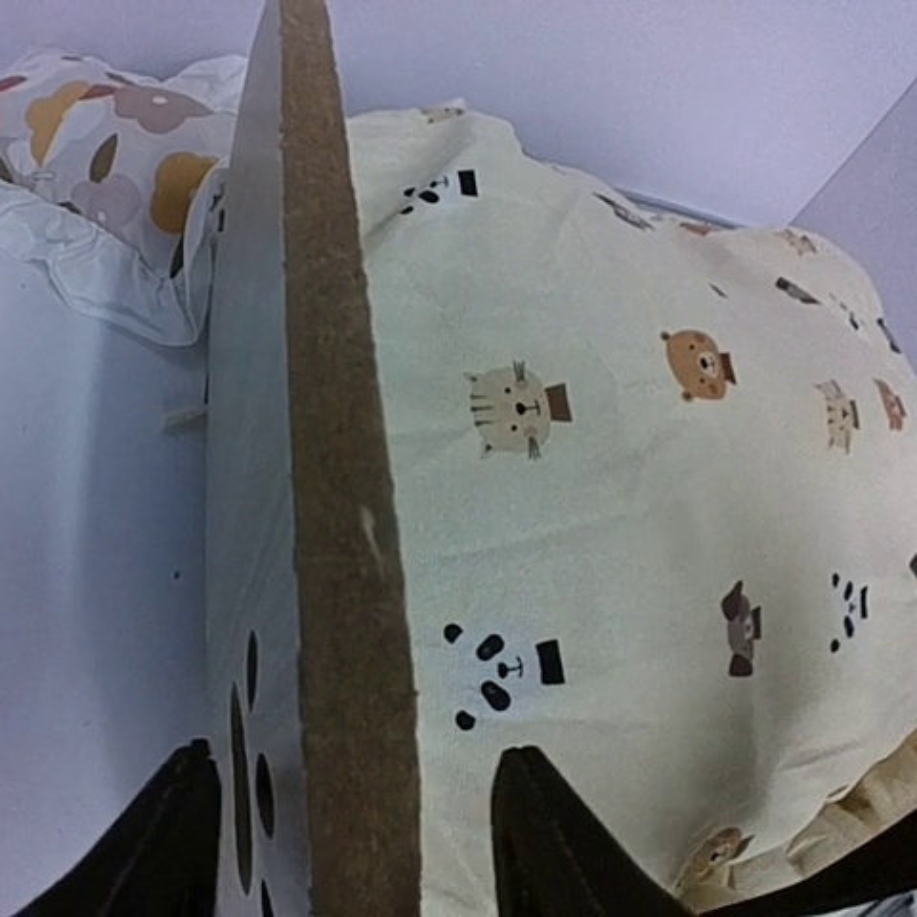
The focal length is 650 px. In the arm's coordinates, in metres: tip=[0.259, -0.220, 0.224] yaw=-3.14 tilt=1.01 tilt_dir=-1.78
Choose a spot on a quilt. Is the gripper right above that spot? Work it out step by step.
Quilt: at (631, 440)
Spot straight below the gripper: (214, 786)
Error right in the picture ≈ 0.104 m
Error up in the picture ≈ 0.103 m
Picture right, in the arm's axes = (cos(yaw), sin(yaw)) = (cos(-3.14), sin(-3.14)) = (-1.000, -0.002)
Picture up, in the arm's axes = (-sin(yaw), cos(yaw)) = (0.002, -1.000)
Move = error right · picture right + error up · picture up = 0.104 · (-1.000, -0.002) + 0.103 · (0.002, -1.000) = (-0.104, -0.103) m
Target = tip + move = (0.259, -0.220) + (-0.104, -0.103) = (0.155, -0.323) m
Distance to move = √((-0.104)² + (-0.103)²) = 0.146 m
Lined up (within 0.02 m)? 0.146 ≥ 0.02, so no
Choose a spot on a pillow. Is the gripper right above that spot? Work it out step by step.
Pillow: at (60, 155)
Spot straight below the gripper: (214, 786)
Error right in the picture ≈ -0.154 m
Error up in the picture ≈ 0.350 m
Picture right, in the arm's axes = (cos(yaw), sin(yaw)) = (cos(-3.14), sin(-3.14)) = (-1.000, -0.002)
Picture up, in the arm's axes = (-sin(yaw), cos(yaw)) = (0.002, -1.000)
Move = error right · picture right + error up · picture up = -0.154 · (-1.000, -0.002) + 0.350 · (0.002, -1.000) = (0.155, -0.350) m
Target = tip + move = (0.259, -0.220) + (0.155, -0.350) = (0.414, -0.570) m
Distance to move = √(0.155² + (-0.350)²) = 0.383 m
Lined up (within 0.02 m)? 0.383 ≥ 0.02, so no
